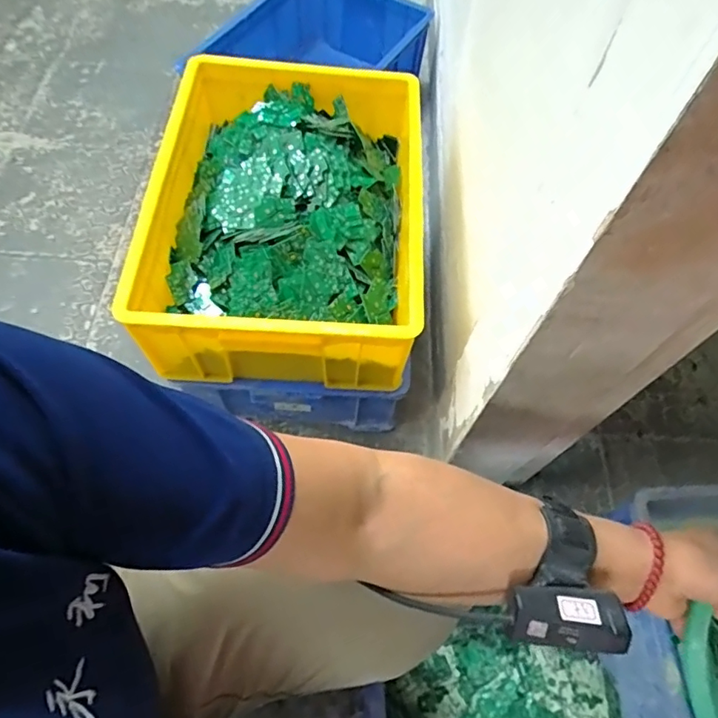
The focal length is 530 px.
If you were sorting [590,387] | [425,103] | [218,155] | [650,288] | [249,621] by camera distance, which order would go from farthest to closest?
1. [425,103]
2. [218,155]
3. [590,387]
4. [249,621]
5. [650,288]

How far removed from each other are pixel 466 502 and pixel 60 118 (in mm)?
1425

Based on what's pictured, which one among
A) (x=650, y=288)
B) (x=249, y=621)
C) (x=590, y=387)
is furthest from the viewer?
(x=590, y=387)

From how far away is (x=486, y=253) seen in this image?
1.122 meters

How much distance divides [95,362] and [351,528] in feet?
0.580

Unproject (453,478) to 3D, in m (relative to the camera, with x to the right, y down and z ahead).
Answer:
(0.063, 0.080, 0.354)

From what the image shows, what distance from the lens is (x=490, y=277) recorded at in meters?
1.123

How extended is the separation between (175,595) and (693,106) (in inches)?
17.10

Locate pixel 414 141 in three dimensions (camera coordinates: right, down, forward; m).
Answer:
(0.078, -0.305, 0.742)

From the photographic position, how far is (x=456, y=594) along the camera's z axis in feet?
1.158

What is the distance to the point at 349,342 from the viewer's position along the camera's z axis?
61.1cm

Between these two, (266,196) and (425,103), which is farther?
(425,103)

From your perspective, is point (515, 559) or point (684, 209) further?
point (515, 559)

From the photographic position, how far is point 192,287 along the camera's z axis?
688 mm

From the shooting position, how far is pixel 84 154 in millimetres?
1213

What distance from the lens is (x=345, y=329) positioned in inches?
22.87

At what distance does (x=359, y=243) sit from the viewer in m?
0.705

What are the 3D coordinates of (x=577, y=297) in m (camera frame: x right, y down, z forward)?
(0.149, -0.042, 0.361)

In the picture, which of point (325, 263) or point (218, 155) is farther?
point (218, 155)

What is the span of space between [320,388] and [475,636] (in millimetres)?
403

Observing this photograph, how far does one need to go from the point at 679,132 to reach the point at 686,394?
2.827ft

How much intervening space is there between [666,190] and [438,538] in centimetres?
23.9

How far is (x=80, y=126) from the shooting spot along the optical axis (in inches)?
50.77
